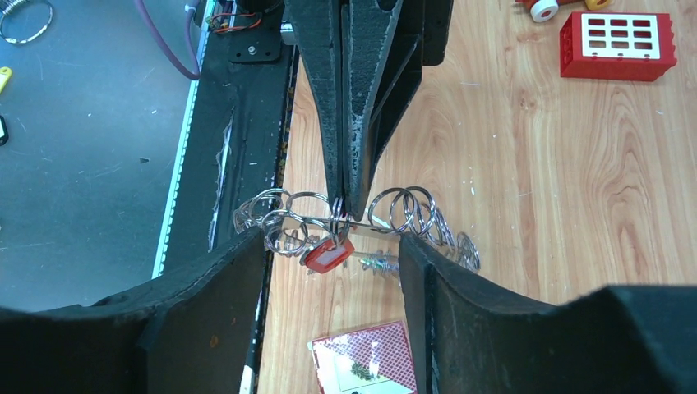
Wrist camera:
<question>Give me the range from the camera to point column 653, row 103. Answer in inches. Round it.</question>
<answer>about 15 in</answer>
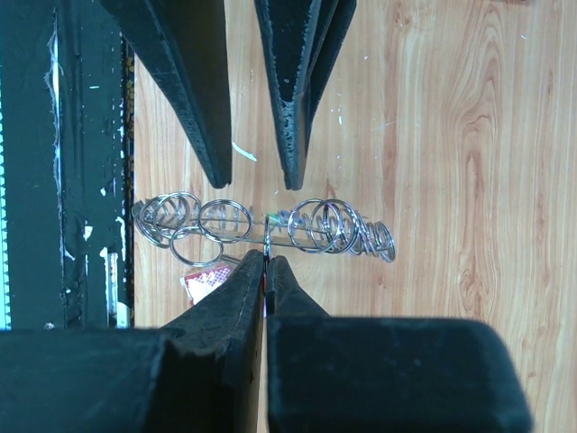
<question>Give me the range from the camera to point column 39, row 207. Answer in inches. Round it.</question>
<answer>about 15 in</answer>
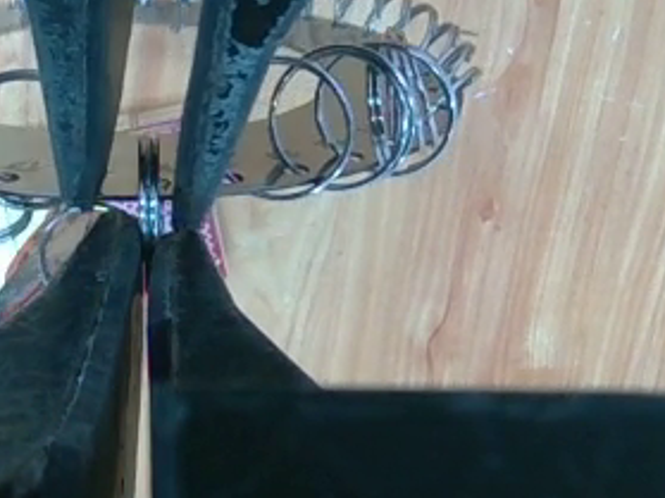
<question>Give me the range from the camera to point column 353, row 218. Answer in inches. Round it.</question>
<answer>about 16 in</answer>
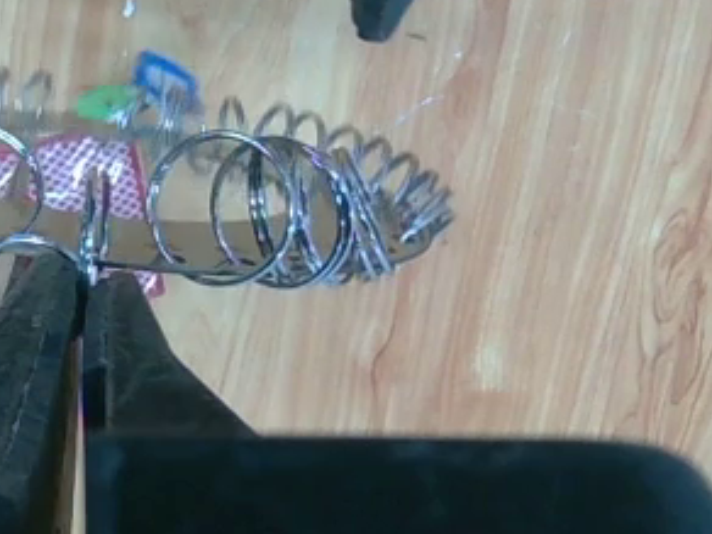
<question>Give me the range from the camera to point column 118, row 96. Answer in inches. Round it.</question>
<answer>about 14 in</answer>
